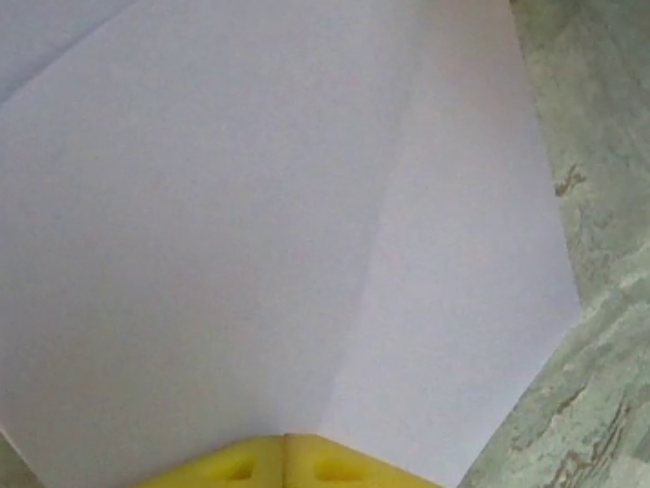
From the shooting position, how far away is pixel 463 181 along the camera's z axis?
0.115 m

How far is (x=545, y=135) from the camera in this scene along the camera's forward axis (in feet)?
0.435

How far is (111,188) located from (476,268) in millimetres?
67

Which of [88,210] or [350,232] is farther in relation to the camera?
[350,232]

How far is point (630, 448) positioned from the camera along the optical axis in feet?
0.605

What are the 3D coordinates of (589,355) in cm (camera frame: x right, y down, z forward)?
(5.6, 2.4, 16.0)

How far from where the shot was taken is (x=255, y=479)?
0.078m

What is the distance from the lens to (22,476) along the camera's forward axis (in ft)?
0.234

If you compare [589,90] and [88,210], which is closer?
[88,210]

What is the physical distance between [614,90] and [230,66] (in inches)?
3.86

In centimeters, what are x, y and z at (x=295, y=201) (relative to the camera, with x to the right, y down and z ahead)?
(-0.4, -0.6, 9.1)

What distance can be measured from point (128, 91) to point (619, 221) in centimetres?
12.2

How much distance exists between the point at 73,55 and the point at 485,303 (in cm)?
8.2

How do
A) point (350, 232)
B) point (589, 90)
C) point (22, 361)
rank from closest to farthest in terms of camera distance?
point (22, 361) → point (350, 232) → point (589, 90)

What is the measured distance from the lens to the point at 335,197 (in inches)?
3.77

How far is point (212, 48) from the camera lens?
7.9cm

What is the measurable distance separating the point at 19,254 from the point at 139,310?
1.6 centimetres

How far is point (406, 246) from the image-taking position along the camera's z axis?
0.353 ft

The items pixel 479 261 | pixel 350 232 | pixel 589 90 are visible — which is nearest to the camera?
pixel 350 232

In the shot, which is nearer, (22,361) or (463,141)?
(22,361)

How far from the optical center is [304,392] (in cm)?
9.8

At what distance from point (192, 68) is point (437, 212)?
0.160 ft

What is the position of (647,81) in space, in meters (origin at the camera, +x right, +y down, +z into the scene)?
(0.070, -0.036, 0.159)
